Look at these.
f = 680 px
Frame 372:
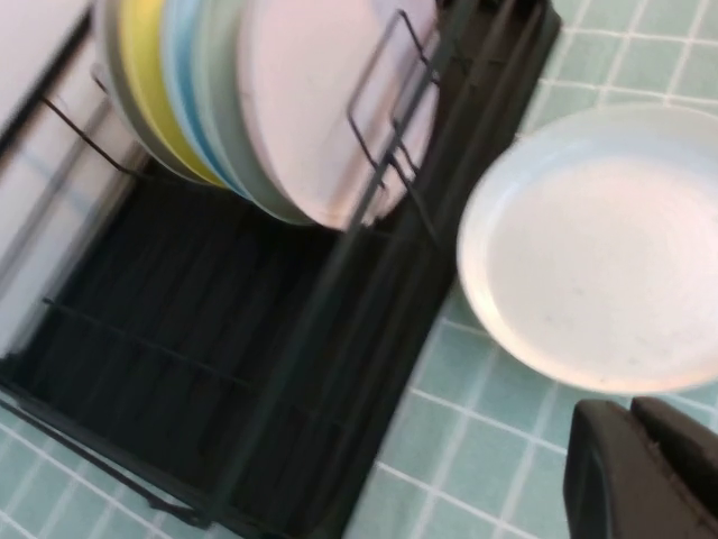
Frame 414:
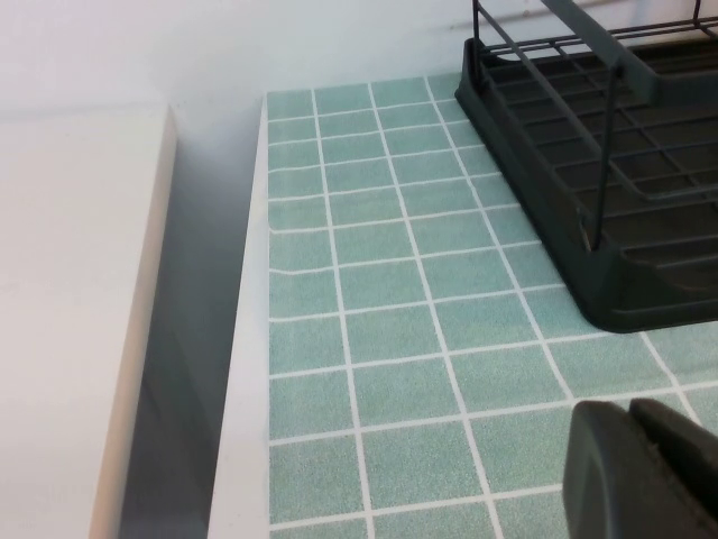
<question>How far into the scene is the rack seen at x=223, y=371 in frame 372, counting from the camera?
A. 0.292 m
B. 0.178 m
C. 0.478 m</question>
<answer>C</answer>
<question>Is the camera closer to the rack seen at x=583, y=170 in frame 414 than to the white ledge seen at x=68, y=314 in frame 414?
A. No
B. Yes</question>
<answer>A</answer>
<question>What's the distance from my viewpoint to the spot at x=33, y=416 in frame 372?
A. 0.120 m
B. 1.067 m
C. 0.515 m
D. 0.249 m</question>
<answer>C</answer>
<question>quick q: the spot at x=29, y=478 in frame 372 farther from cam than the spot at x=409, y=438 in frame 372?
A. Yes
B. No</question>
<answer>A</answer>
